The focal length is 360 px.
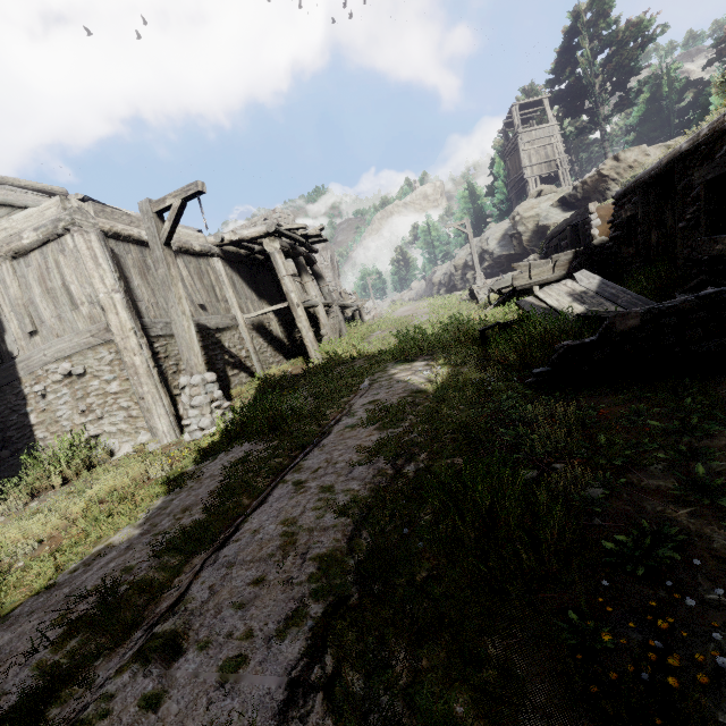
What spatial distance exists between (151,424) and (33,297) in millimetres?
3943

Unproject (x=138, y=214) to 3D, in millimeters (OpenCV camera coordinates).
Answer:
(-7647, -5053, 12391)

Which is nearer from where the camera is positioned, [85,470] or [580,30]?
[85,470]

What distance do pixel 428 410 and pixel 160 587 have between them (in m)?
3.32

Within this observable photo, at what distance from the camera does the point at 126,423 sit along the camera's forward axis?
7.86m

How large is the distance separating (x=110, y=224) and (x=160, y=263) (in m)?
2.53

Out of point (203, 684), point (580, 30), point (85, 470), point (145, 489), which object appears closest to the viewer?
point (203, 684)

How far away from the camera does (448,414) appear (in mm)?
4691

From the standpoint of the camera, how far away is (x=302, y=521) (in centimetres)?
314

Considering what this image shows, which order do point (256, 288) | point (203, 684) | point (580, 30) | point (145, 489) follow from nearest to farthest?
point (203, 684)
point (145, 489)
point (256, 288)
point (580, 30)

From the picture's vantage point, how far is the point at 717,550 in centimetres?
198

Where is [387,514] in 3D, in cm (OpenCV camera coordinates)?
(18, 115, 275)

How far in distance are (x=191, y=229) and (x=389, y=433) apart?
1117 cm

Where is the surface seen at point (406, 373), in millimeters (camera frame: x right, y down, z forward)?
(867, 214, 7207)

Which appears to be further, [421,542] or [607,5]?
[607,5]

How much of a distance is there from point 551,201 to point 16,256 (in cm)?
2615

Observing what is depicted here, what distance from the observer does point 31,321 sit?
315 inches

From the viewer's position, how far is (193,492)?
439cm

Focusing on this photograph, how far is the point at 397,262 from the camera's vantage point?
77000 mm

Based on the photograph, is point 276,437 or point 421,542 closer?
point 421,542

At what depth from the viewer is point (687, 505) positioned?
2328mm

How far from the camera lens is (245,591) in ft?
8.18

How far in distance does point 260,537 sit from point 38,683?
4.87 feet
